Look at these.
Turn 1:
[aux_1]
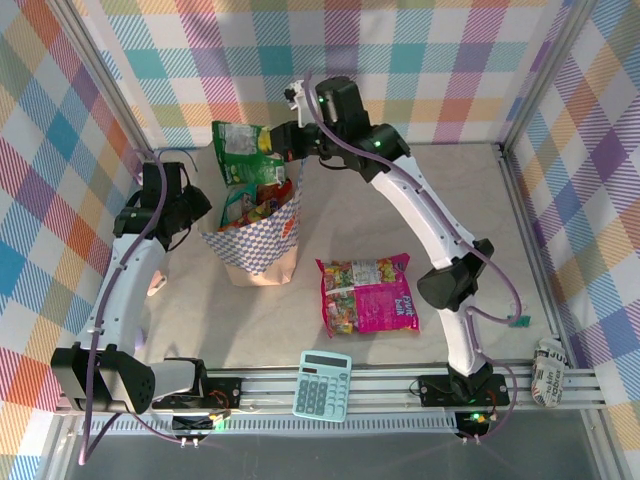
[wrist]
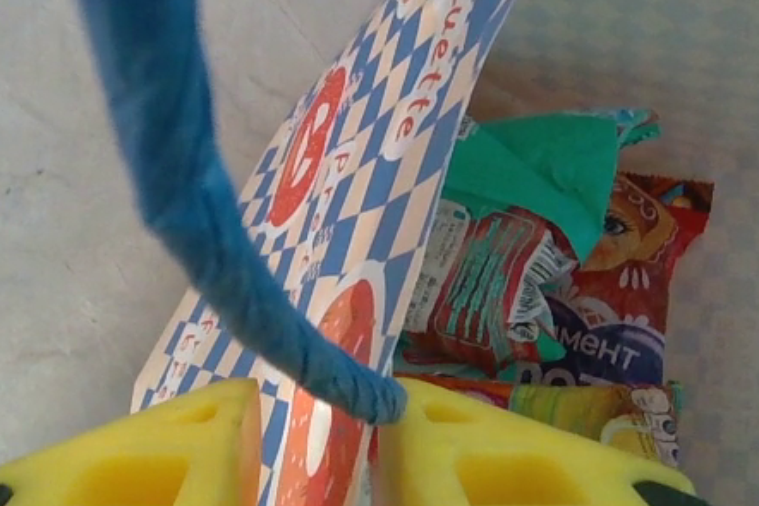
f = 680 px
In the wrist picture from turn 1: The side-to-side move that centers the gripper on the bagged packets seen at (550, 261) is 0.08 m to the right.
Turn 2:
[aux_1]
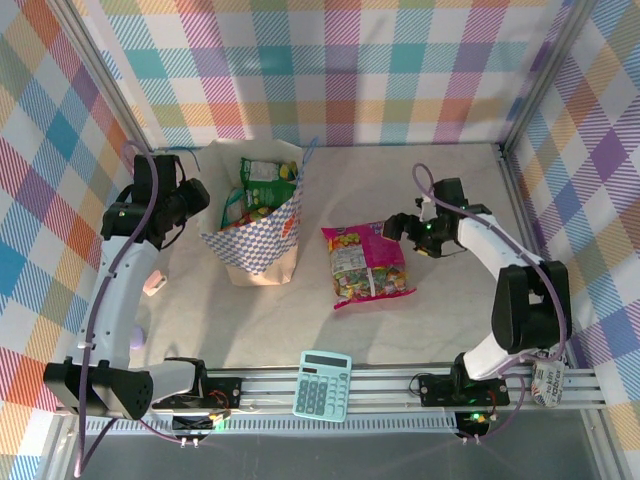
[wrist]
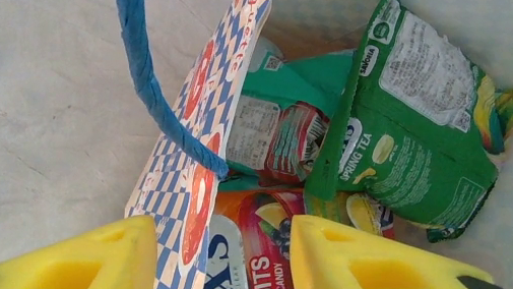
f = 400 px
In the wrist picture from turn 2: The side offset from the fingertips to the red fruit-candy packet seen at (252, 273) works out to 0.02 m to the right.
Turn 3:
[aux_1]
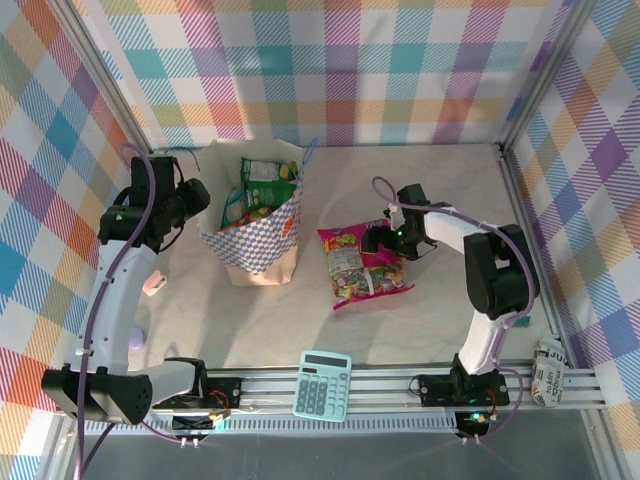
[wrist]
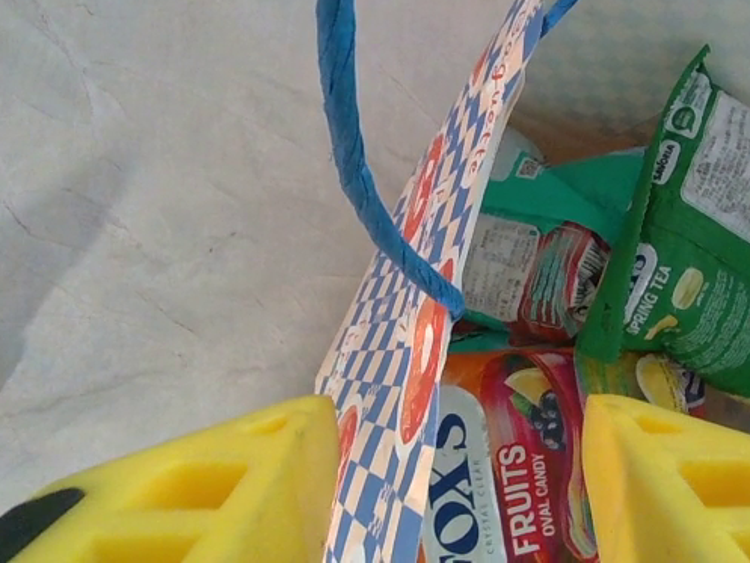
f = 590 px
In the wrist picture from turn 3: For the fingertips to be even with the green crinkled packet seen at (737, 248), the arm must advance 0.15 m.
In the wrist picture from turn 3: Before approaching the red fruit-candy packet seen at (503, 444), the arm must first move 0.02 m to the right and 0.12 m down.
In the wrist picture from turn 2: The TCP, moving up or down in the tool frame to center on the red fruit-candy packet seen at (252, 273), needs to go 0.13 m down.
